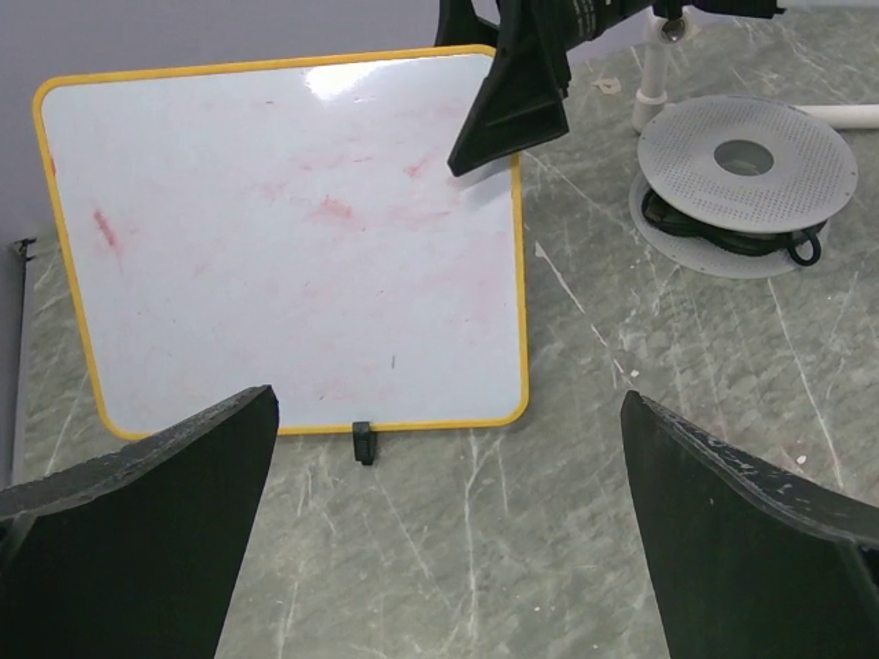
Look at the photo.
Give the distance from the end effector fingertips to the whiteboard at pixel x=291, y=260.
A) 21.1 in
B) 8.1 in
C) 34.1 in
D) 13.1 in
D
